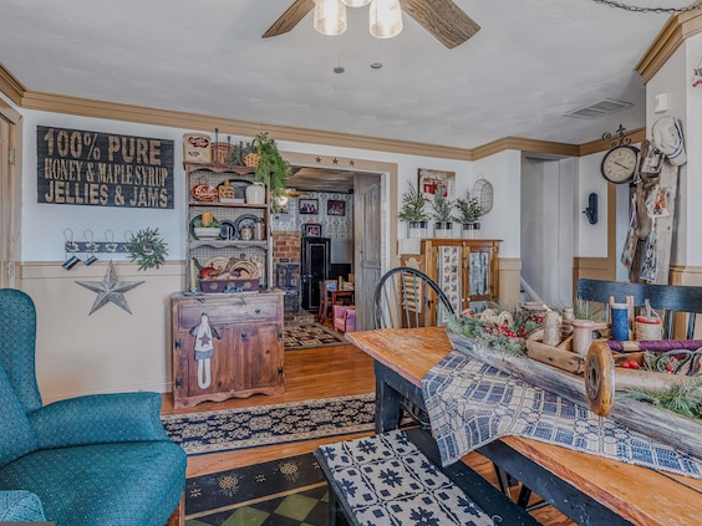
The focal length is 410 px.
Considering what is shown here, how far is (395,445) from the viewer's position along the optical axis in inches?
56.1

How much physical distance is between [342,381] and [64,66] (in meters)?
3.14

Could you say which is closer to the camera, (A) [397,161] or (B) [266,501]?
(B) [266,501]

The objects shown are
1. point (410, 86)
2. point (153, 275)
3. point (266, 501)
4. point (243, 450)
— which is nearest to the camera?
point (266, 501)

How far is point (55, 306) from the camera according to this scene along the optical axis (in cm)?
323

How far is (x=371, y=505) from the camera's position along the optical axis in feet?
3.69

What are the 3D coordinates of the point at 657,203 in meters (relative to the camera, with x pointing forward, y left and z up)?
(2.32, -1.77, 0.35)

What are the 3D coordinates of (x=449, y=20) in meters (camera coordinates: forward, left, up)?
(1.67, -0.41, 1.01)

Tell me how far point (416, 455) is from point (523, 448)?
2.07 ft

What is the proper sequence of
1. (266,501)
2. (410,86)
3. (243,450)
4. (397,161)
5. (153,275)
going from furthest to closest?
(397,161)
(153,275)
(410,86)
(243,450)
(266,501)

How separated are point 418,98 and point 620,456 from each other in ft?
9.64

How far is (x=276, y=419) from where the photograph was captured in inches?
113

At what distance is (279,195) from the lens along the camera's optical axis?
3749 mm

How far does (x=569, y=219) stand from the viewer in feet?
15.6

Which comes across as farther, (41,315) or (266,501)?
(41,315)

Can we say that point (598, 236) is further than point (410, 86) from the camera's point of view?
Yes

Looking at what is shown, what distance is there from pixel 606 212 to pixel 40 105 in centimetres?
534

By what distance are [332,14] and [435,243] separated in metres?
2.98

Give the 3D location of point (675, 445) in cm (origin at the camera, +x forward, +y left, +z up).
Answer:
(74, -59, -33)

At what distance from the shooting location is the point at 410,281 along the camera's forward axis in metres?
3.52

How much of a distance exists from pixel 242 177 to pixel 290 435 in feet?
7.40

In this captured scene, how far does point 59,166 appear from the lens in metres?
3.20

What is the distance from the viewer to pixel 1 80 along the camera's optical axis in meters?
2.74
